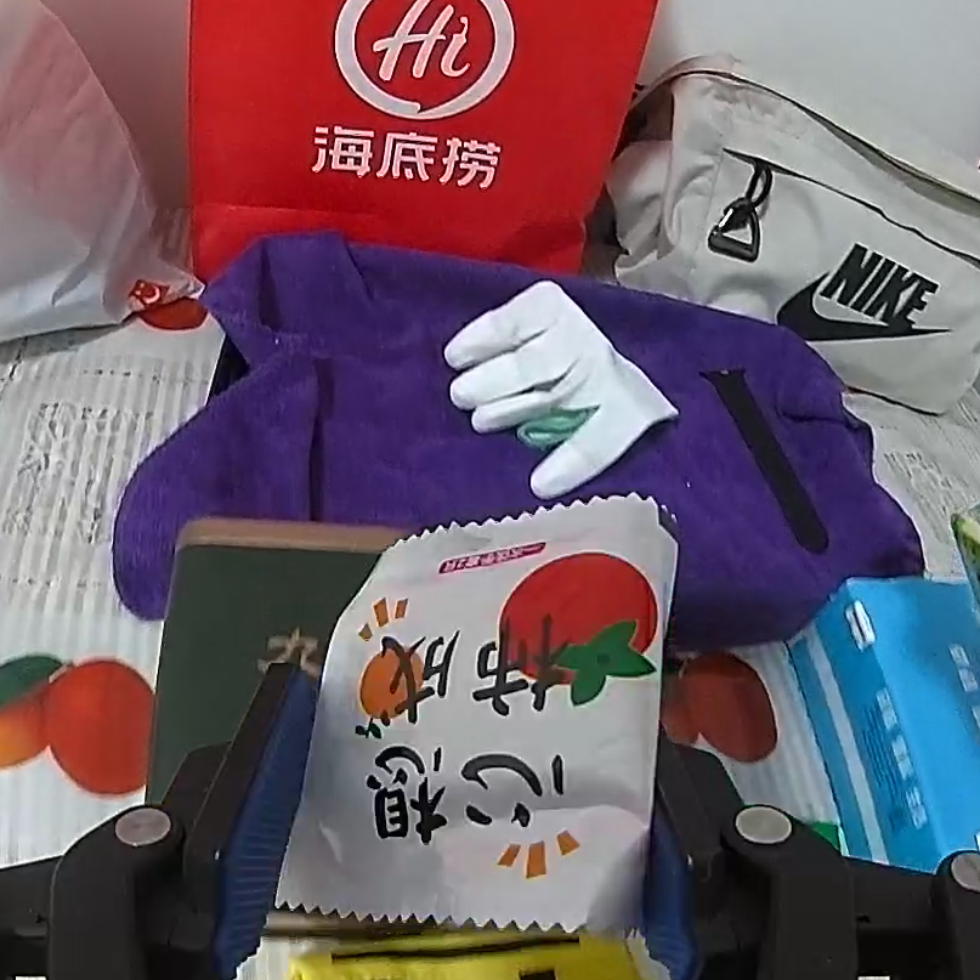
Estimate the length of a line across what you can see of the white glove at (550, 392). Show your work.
True span ≈ 9.6 cm
Opposite edges: (482, 316), (614, 462)
Apparent span = √((614 − 482)² + (462 − 316)²) = 197 px
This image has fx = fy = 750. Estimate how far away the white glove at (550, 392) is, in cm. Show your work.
Depth = focal length × true span ÷ apparent span = 750 × 9.6 ÷ 197 = 36.5 cm
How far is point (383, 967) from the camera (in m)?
0.187
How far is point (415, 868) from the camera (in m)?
0.095
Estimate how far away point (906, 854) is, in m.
0.213
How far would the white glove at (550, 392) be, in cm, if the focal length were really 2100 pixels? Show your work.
Depth = focal length × true span ÷ apparent span = 2100 × 9.6 ÷ 197 = 102.3 cm
